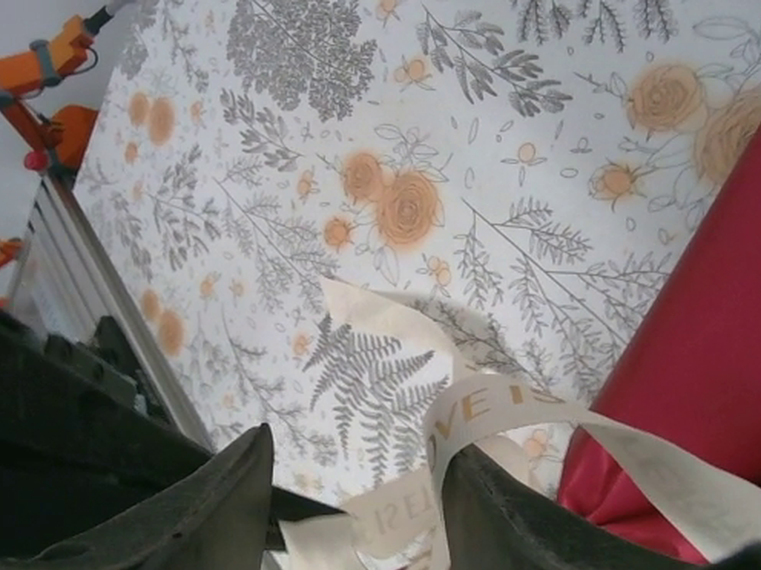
Input: Please work out how wide the rose near (668, 100) is. Use millimeters.
Output: 30
Input: In the actual world, the rose near (668, 100) is how far from the cream ribbon near (721, 512) in millimeters?
Output: 191
Input: Which is closer to where the photo was taken from, the rose near (668, 100) or the cream ribbon near (721, 512)?
Output: cream ribbon
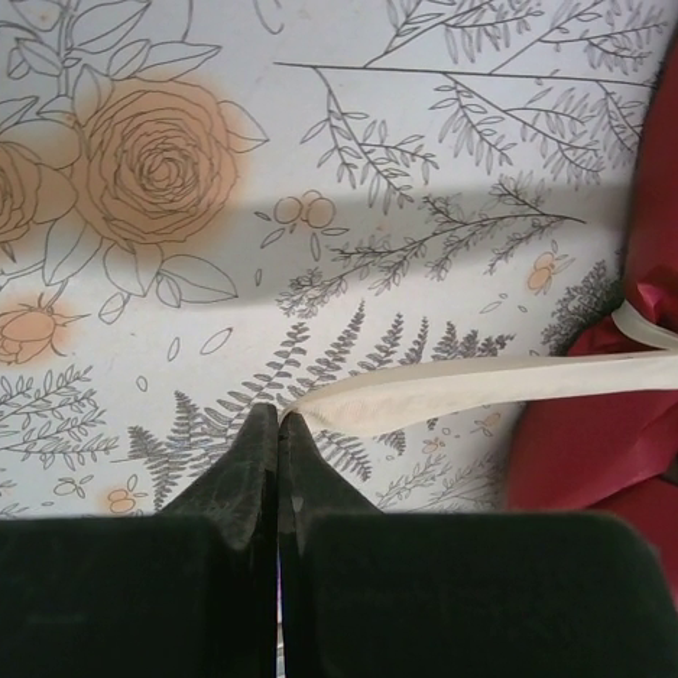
Input: In the actual world, the cream ribbon near (373, 404) is how far from the rose near (155, 177) in millimeters?
Output: 83
